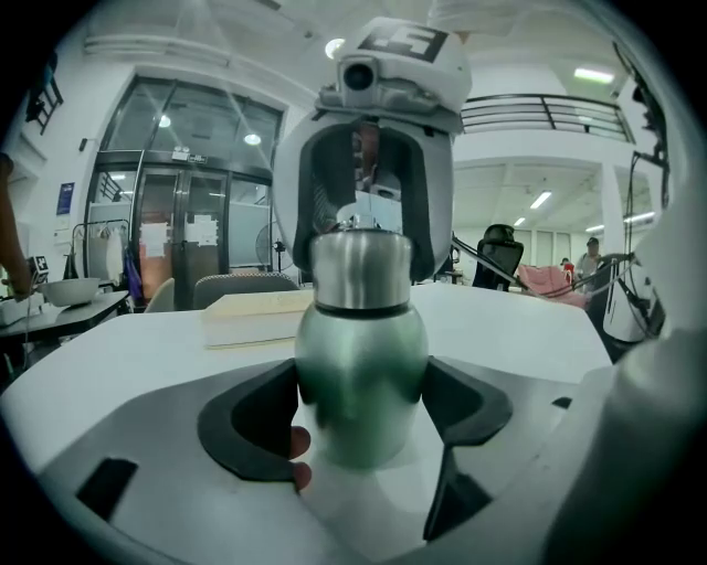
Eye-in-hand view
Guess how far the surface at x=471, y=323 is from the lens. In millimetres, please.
284 millimetres

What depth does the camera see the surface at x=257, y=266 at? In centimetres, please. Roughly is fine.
310 centimetres

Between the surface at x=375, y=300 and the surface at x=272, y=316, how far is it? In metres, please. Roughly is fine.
0.19 metres

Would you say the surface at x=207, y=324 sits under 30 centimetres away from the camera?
yes

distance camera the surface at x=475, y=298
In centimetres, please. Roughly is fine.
47 centimetres

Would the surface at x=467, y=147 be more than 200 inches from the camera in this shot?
no

